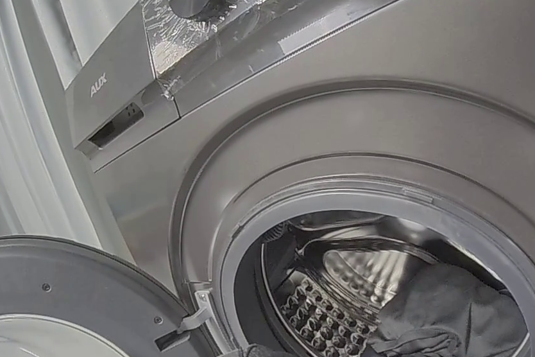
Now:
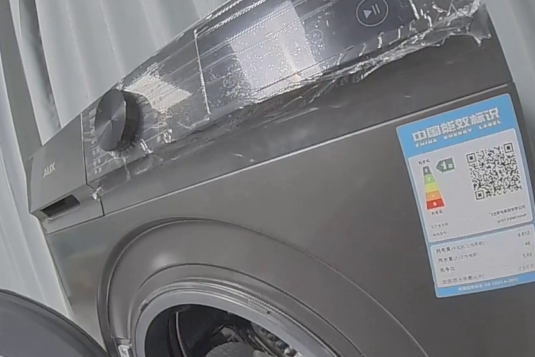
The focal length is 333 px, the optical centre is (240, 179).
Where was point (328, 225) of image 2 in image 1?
[523, 59]
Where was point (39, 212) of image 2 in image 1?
[86, 143]
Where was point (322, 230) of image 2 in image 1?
[515, 67]
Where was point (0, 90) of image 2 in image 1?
[20, 55]
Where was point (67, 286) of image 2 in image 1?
[125, 229]
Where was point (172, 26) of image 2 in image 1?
out of view
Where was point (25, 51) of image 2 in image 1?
[42, 9]
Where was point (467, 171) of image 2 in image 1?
out of view
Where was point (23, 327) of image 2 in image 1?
[80, 278]
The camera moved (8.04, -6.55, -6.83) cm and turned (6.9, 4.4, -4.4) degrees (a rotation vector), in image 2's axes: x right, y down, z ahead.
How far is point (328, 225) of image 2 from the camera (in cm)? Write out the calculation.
Same point in image 1: (523, 59)
Lens distortion: too large to triangulate
Estimated depth: about 22.0 cm
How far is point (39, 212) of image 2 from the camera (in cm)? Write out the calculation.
Same point in image 1: (86, 143)
Lens distortion: too large to triangulate
Estimated depth: about 45.6 cm
